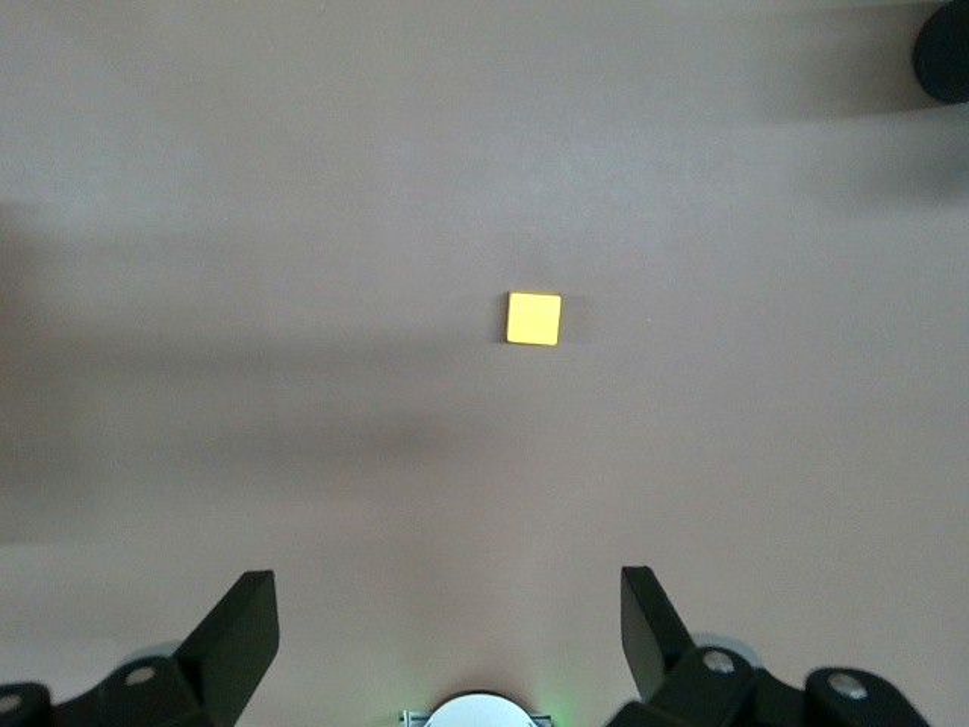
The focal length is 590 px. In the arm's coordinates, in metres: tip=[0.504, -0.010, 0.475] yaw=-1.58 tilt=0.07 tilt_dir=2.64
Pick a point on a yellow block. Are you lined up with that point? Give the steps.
Yellow block: pixel (533, 311)
Spot straight below the gripper: (488, 342)
Gap right in the image ≈ 0.047 m
Gap up in the image ≈ 0.037 m
Image right, in the arm's axes = (cos(yaw), sin(yaw)) = (cos(-1.58), sin(-1.58)) = (-0.009, -1.000)
Image up, in the arm's axes = (-sin(yaw), cos(yaw)) = (1.000, -0.009)
Move = gap right × image right + gap up × image up = 0.047 × (-0.009, -1.000) + 0.037 × (1.000, -0.009) = (0.037, -0.047) m
Goal = tip + move = (0.504, -0.010) + (0.037, -0.047) = (0.541, -0.057) m
Distance to move = √(0.037² + (-0.047)²) = 0.060 m
Lined up (within 0.02 m)? 0.060 ≥ 0.02, so no
